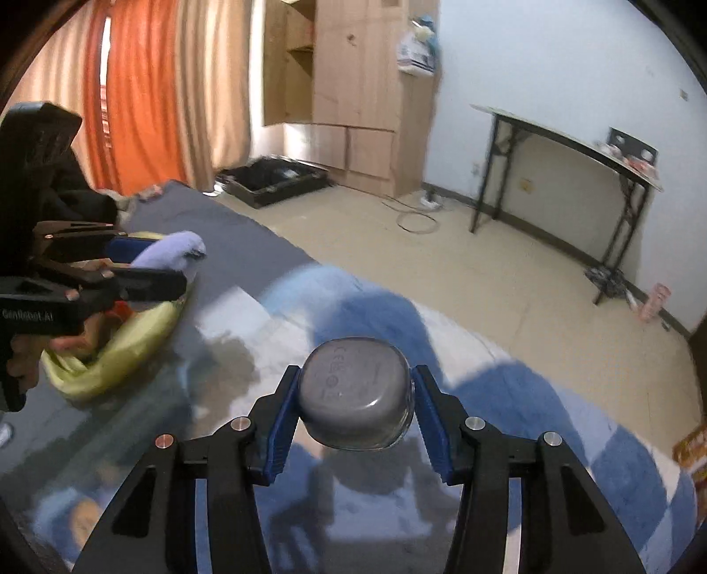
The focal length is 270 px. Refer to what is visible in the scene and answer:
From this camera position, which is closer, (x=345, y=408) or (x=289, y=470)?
(x=345, y=408)

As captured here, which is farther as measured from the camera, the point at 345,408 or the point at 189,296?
the point at 189,296

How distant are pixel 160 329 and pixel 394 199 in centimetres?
164.5

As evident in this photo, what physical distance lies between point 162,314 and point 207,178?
2.002m

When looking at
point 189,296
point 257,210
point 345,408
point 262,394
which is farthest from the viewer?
point 257,210

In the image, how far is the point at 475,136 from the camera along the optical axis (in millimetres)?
1402

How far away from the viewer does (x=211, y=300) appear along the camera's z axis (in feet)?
0.883

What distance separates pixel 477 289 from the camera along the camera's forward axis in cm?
103.5

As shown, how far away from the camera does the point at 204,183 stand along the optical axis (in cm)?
172.6

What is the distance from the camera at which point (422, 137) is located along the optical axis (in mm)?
1551

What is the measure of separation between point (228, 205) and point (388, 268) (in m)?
1.193

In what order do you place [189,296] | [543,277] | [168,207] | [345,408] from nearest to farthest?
1. [345,408]
2. [189,296]
3. [168,207]
4. [543,277]

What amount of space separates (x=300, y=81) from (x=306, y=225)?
141.7 cm

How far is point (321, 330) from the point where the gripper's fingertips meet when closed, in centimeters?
10.7

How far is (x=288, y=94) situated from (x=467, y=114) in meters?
1.348

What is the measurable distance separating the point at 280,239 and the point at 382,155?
1.431m

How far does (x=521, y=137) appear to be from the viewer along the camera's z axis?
1.207 m

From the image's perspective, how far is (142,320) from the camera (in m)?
0.213

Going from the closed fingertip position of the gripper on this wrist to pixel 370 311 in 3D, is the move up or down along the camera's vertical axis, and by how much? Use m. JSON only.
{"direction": "up", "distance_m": 0.031}

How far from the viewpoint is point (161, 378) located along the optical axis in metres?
0.196

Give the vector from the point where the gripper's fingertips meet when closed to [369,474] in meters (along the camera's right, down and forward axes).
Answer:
(0.008, 0.068, 0.017)

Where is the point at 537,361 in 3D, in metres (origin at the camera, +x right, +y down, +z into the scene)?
(0.631, 0.195, 0.781)

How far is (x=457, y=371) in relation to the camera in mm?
198

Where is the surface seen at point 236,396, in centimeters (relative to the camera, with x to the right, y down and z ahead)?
(-9.1, 7.0, 18.8)

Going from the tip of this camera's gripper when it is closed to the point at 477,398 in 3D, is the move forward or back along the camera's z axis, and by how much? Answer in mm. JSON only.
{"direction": "forward", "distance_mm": 50}

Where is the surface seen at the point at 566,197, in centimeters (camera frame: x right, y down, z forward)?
(128.5, -65.6, 120.2)

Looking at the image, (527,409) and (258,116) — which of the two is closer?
(527,409)
